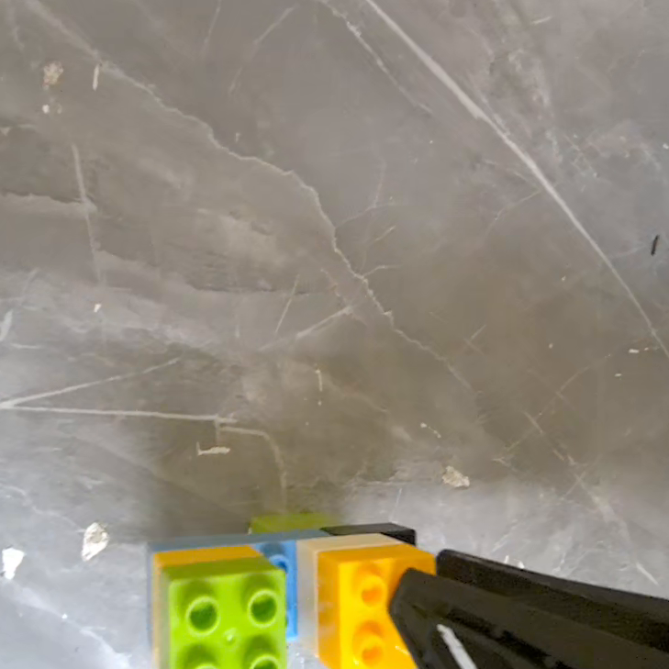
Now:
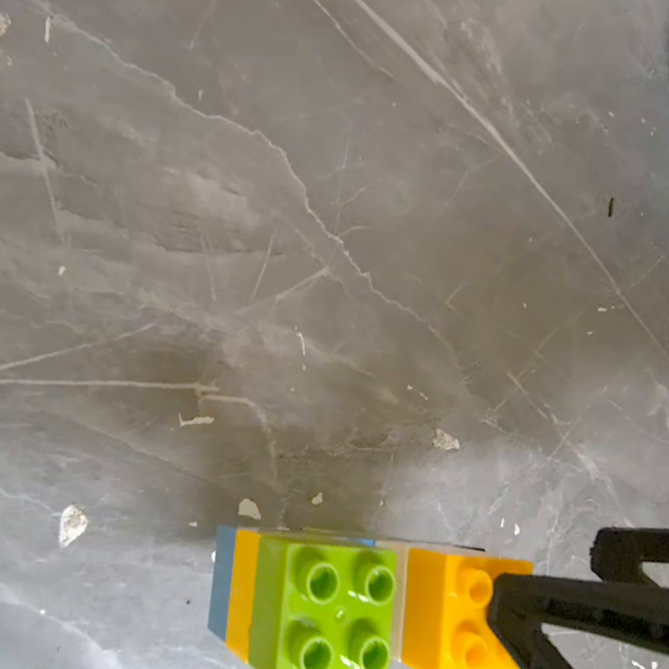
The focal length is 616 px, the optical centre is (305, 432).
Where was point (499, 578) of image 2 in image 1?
moved
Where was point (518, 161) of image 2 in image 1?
[557, 198]
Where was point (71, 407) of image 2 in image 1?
[99, 434]
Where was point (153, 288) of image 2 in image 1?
[181, 325]
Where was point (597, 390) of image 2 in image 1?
[620, 432]
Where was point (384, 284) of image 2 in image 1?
[406, 322]
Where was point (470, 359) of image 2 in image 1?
[488, 398]
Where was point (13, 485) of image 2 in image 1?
[44, 503]
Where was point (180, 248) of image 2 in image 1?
[208, 286]
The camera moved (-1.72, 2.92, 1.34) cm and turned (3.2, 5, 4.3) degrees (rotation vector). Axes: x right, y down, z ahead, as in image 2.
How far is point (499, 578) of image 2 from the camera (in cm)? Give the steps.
Same point in image 1: it moved, so can't triangulate
Depth by eye ≈ 19.0 cm
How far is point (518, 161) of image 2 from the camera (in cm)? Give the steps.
Same point in image 1: (557, 198)
Lens distortion: small, but non-square pixels can throw off triangulation
Depth by eye ≈ 32.7 cm
